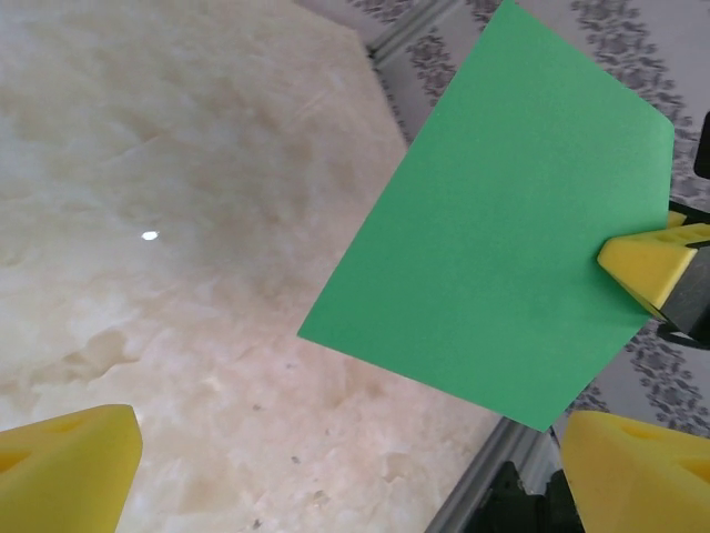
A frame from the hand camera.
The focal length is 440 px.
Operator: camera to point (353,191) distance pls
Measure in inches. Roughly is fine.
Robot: About 23 inches
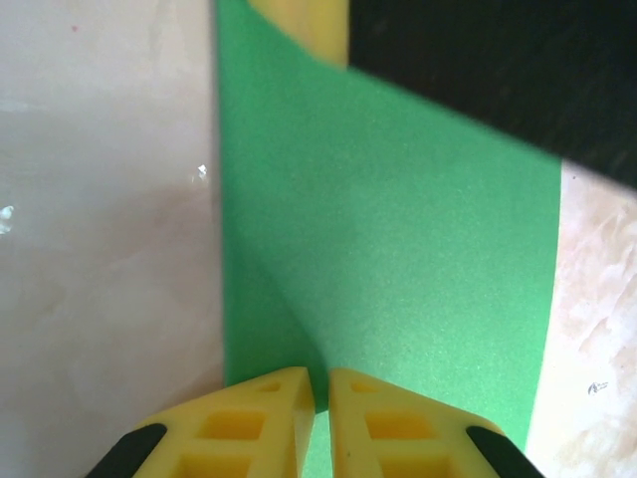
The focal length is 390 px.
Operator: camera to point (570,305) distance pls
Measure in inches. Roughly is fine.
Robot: About 5 inches
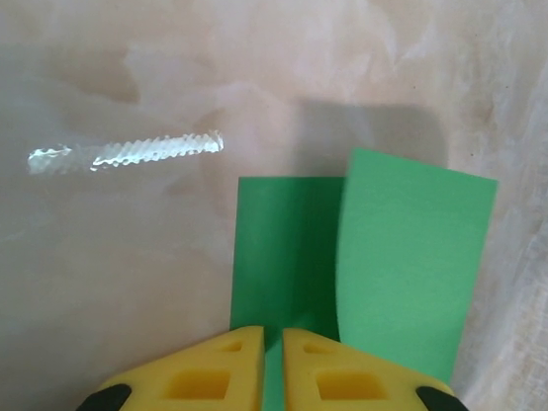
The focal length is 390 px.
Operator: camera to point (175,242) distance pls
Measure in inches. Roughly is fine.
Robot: About 3 inches
